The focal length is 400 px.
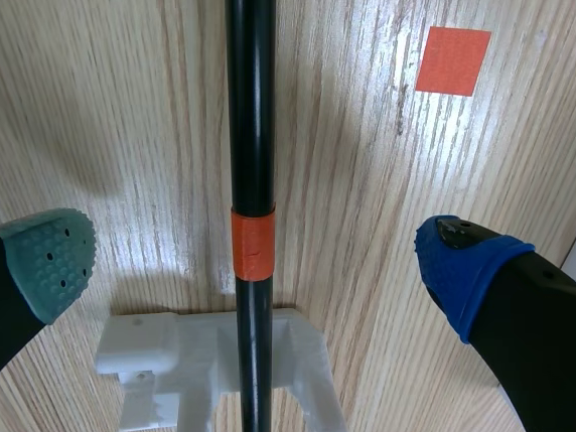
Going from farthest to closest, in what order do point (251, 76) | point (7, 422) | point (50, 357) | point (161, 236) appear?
1. point (7, 422)
2. point (50, 357)
3. point (161, 236)
4. point (251, 76)

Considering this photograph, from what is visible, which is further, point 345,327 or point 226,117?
point 345,327

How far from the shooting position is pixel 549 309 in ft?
0.224

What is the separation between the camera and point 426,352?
7.90 inches

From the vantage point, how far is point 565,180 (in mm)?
151

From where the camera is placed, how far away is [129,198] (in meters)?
0.131

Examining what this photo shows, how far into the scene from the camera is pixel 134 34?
10.4cm

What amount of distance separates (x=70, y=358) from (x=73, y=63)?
12.6cm

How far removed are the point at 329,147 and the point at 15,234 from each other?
9.0cm

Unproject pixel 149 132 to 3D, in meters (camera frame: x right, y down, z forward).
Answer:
(-0.042, -0.025, 0.120)

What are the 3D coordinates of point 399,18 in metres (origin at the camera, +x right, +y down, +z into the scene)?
(0.032, -0.056, 0.111)

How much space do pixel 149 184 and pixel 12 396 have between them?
0.434 feet

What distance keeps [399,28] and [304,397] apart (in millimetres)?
128

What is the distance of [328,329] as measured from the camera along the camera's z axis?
18.1cm

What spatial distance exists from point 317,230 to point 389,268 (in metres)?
0.039

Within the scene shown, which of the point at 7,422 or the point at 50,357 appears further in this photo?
the point at 7,422

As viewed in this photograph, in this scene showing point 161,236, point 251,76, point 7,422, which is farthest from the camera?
point 7,422

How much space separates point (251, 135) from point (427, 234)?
5.1 centimetres

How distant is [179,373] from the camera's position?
0.144m

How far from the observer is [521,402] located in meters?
0.075

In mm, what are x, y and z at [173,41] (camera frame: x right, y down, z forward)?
(-31, -47, 107)

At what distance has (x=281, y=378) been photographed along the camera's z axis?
0.156 metres
